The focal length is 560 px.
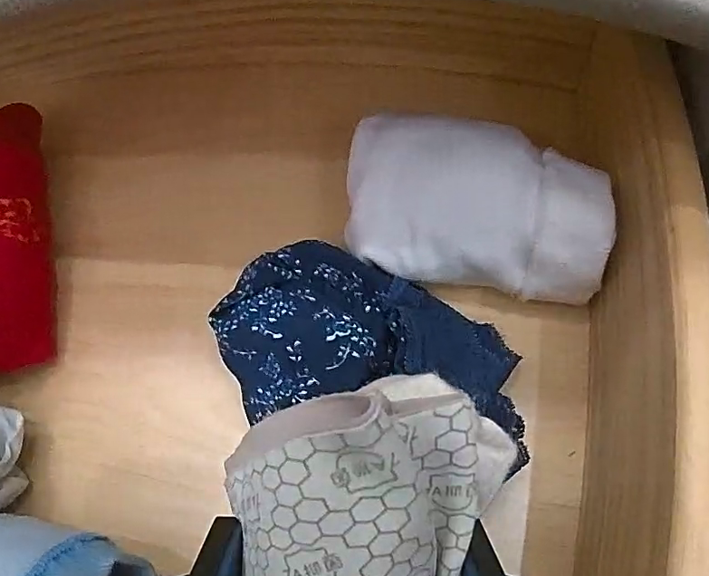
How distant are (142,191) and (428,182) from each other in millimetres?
127

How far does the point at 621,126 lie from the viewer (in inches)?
6.99

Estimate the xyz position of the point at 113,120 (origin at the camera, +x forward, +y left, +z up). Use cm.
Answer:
(25.1, 11.8, 8.8)

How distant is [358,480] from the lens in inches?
3.64

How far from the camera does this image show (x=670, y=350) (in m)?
0.12

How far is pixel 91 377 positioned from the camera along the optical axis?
196mm

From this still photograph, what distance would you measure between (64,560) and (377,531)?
0.09 m

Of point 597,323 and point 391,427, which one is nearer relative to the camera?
point 391,427

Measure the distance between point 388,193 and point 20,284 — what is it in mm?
144

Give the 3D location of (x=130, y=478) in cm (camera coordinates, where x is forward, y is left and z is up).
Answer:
(18.0, 8.1, -6.6)

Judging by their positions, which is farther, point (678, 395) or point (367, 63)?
point (367, 63)

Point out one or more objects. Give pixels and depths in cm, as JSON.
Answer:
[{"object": "open wooden drawer", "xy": [649, 339], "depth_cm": 13.7}]

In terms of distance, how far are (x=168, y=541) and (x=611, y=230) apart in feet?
0.60

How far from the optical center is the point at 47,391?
0.20 meters

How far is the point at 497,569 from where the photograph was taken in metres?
0.09

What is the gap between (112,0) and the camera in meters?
0.11

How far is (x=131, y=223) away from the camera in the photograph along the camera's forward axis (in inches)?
8.85

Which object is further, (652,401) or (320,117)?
(320,117)
